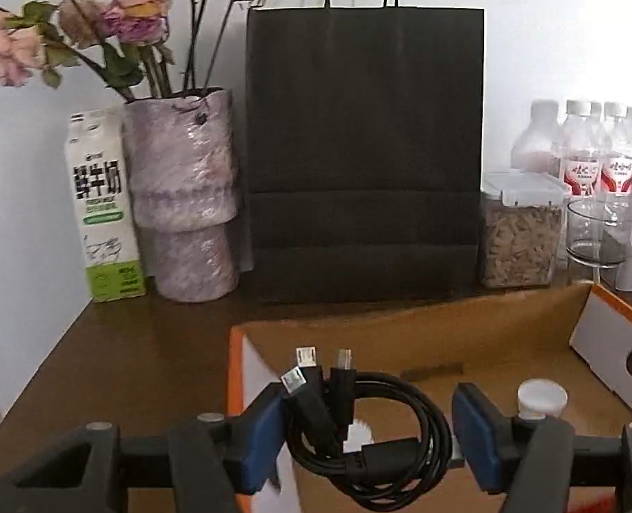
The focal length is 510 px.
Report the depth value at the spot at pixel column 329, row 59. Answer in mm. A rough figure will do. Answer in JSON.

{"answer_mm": 509}

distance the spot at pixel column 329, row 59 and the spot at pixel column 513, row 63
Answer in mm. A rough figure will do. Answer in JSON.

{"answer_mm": 257}

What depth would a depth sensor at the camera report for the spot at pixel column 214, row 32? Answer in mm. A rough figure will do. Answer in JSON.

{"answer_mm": 575}

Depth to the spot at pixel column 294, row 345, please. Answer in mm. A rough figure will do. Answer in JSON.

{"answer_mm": 410}

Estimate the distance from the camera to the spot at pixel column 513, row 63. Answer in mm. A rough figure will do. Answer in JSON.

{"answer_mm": 591}

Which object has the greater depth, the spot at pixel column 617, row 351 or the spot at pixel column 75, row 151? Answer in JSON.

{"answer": "spot at pixel column 75, row 151"}

